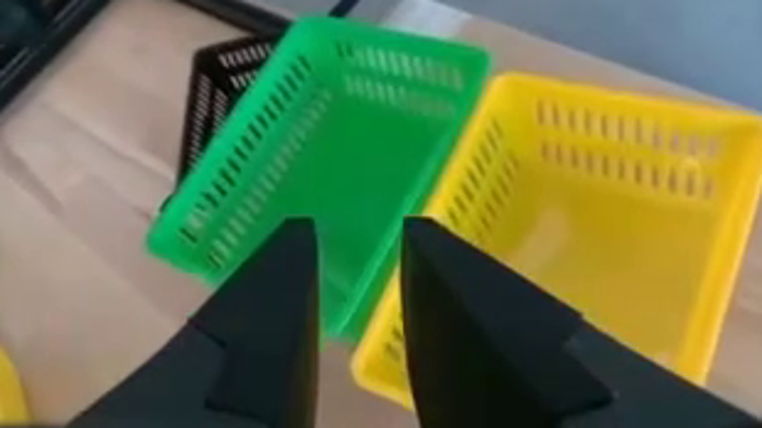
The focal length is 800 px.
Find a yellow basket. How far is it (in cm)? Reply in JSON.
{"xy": [598, 185], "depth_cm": 37.9}
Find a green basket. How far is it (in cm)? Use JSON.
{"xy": [342, 126], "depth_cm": 43.8}
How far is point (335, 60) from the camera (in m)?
0.433
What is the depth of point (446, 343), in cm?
8.2
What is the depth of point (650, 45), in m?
1.396
